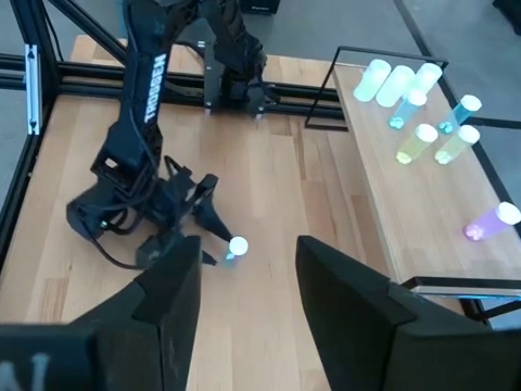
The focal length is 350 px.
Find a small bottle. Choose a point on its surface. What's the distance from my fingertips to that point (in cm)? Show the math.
Where the fingertips would meet: at (244, 251), depth ≈ 10.9 cm
Small bottle: at (423, 137), depth ≈ 46.3 cm
Ahead = object depth - fingertip depth = 46.3 - 10.9 = 35.4 cm
Right of the fingertips ≈ 27.6 cm
Down from the fingertips ≈ -9.2 cm
Total distance = √(ahead² + right² + down²) = √(35.4² + 27.6² + (-9.2)²) = 45.8 cm
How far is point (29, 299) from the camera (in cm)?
48.3
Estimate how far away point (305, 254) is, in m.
0.094
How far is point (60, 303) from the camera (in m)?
0.485
